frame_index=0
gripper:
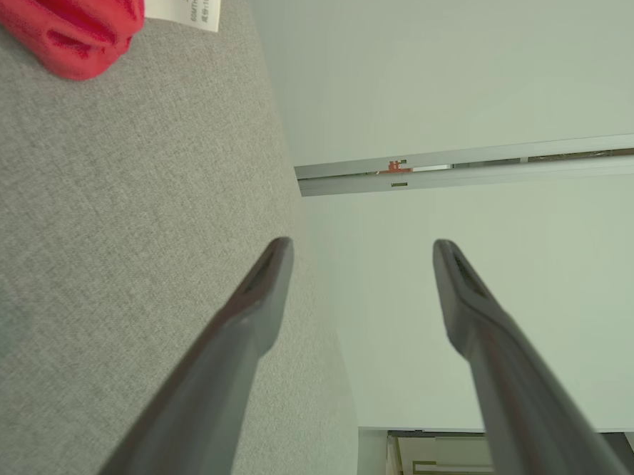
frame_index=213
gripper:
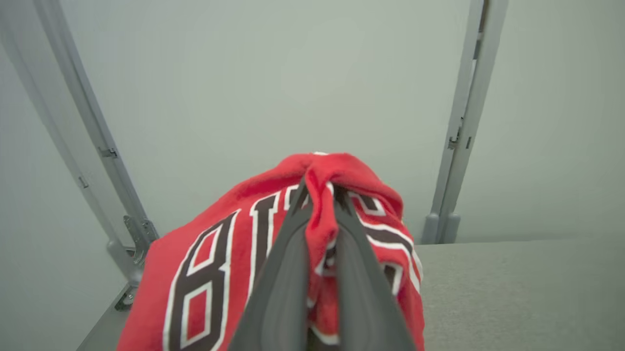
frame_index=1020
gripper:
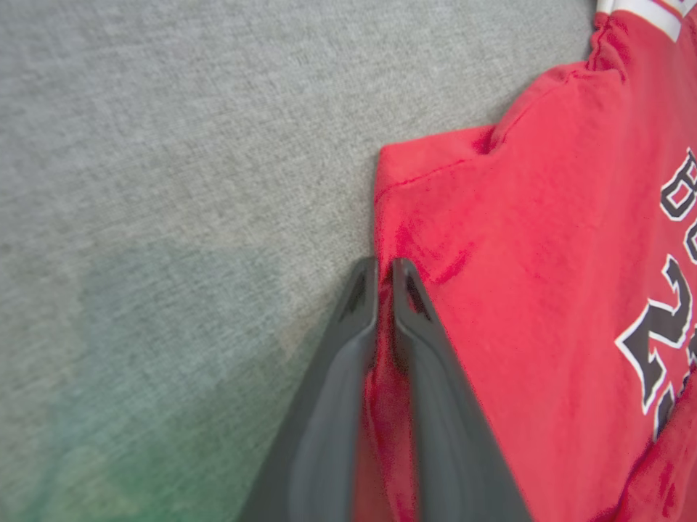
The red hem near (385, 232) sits 9.9 cm from the camera.
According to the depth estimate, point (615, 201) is 14.6 cm from the camera.
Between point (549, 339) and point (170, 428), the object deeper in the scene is point (549, 339).
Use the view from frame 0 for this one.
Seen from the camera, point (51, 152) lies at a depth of 14.5 cm.
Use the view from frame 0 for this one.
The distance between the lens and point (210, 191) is 24.5 cm.
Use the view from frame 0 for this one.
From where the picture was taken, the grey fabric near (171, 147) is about 21.1 cm away.
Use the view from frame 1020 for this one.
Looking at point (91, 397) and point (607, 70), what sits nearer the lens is point (91, 397).
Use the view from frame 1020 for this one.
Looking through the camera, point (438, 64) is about 12.0 cm away.
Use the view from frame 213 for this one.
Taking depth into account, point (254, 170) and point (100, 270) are 57.0 cm apart.
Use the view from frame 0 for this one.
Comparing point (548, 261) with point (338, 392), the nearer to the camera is point (338, 392).
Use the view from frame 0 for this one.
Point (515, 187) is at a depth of 70.0 cm.
